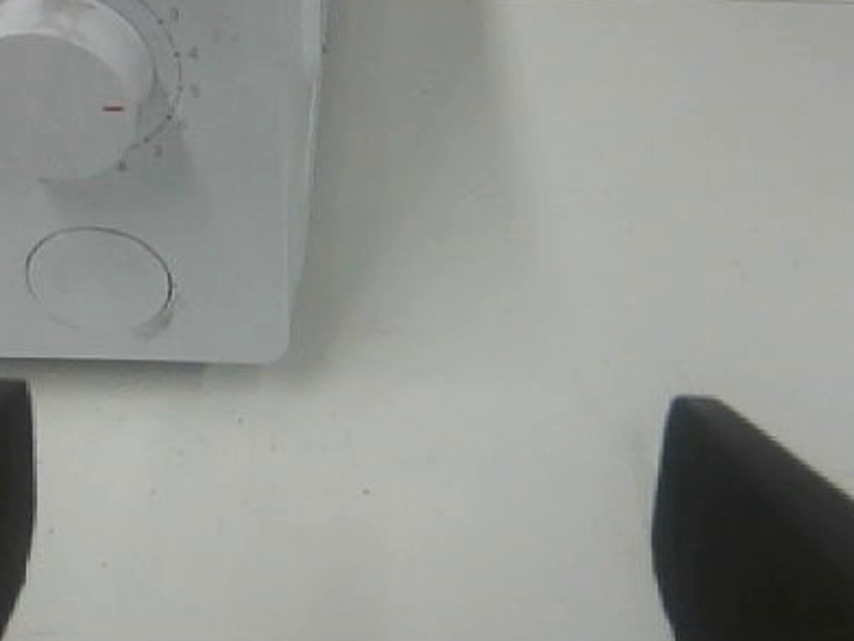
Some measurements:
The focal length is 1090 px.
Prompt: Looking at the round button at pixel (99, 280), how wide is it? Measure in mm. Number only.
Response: 35

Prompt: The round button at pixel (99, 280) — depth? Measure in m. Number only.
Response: 0.272

